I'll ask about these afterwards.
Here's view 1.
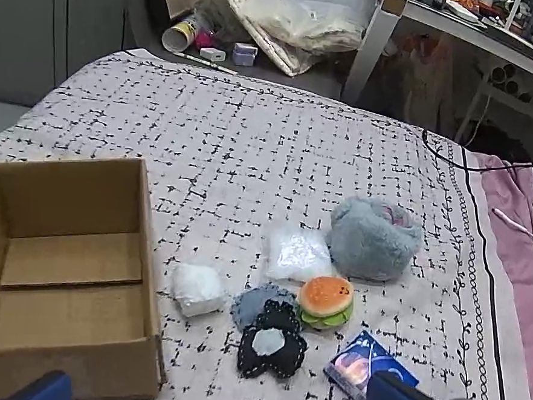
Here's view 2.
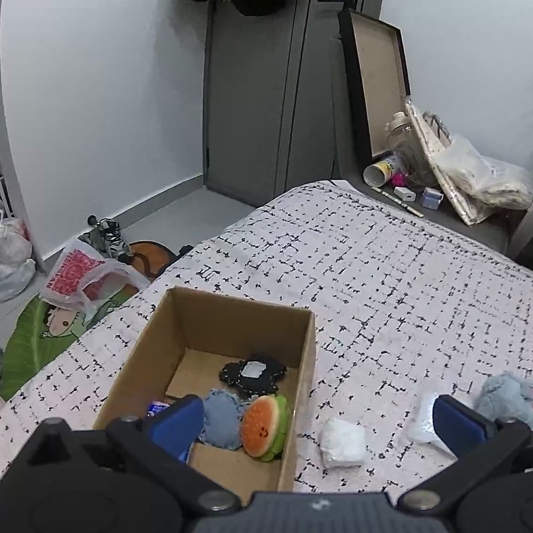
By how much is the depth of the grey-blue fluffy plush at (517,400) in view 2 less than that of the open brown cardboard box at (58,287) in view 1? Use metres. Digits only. 0.101
